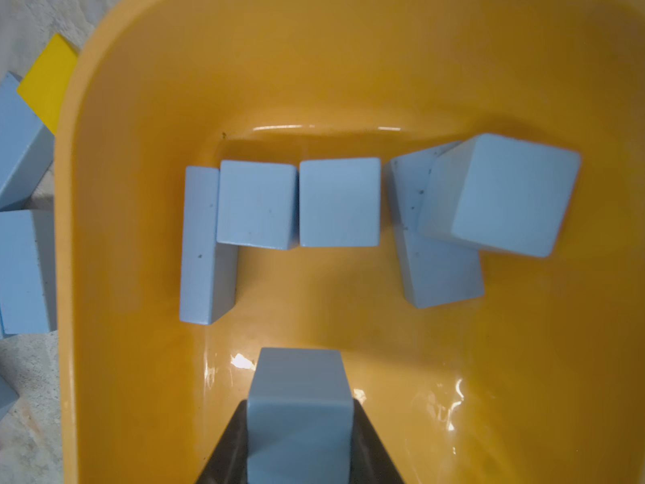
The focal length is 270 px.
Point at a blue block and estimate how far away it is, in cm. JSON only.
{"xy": [301, 402], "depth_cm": 8.3}
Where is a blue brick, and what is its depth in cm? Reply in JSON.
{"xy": [210, 259], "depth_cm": 11.1}
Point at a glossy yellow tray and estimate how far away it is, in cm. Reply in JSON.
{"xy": [527, 384], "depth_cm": 10.1}
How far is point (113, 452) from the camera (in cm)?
10.0
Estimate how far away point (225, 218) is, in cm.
10.7
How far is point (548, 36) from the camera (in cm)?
6.9
